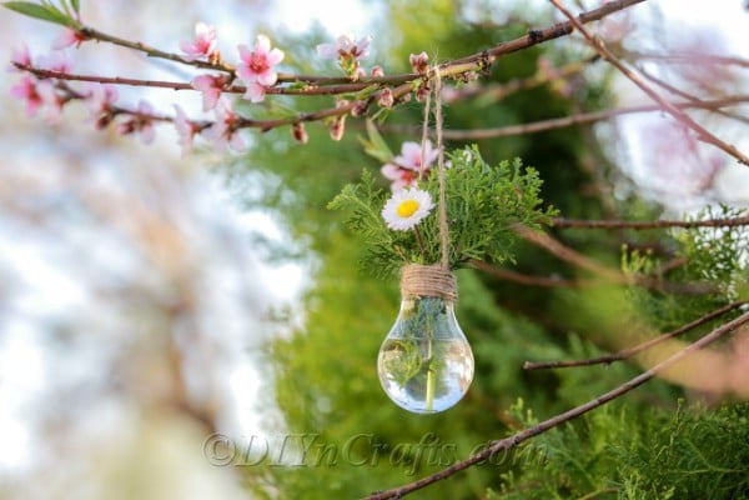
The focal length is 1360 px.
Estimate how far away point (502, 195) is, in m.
0.88
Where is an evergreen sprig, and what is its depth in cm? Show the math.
Position in the image: (466, 214)
Opposite edges: (351, 229), (541, 199)
Size in the image = sqrt((541 - 351)^2 + (229 - 199)^2) = 192 px
True size ≈ 12.5 cm
Depth = focal length * true size / size in the image = 1360 * 12.5 / 192 = 88.5 cm
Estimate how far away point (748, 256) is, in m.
1.05
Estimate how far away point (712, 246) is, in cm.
106.2
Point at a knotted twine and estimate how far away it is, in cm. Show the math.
Position in the image: (441, 270)
Opposite edges: (431, 295), (438, 68)
Size in the image = sqrt((438 - 431)^2 + (295 - 68)^2) = 227 px
True size ≈ 14.2 cm
Depth = focal length * true size / size in the image = 1360 * 14.2 / 227 = 85.1 cm
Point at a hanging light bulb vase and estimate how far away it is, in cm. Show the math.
Position in the image: (426, 344)
Opposite edges: (425, 413), (428, 265)
Size in the image = sqrt((428 - 425)^2 + (413 - 265)^2) = 148 px
True size ≈ 9.1 cm
Depth = focal length * true size / size in the image = 1360 * 9.1 / 148 = 83.6 cm
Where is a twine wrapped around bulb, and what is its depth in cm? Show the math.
Position in the image: (428, 281)
Opposite edges: (401, 278), (457, 286)
Size in the image = sqrt((457 - 401)^2 + (286 - 278)^2) = 57 px
True size ≈ 3.6 cm
Depth = focal length * true size / size in the image = 1360 * 3.6 / 57 = 85.9 cm
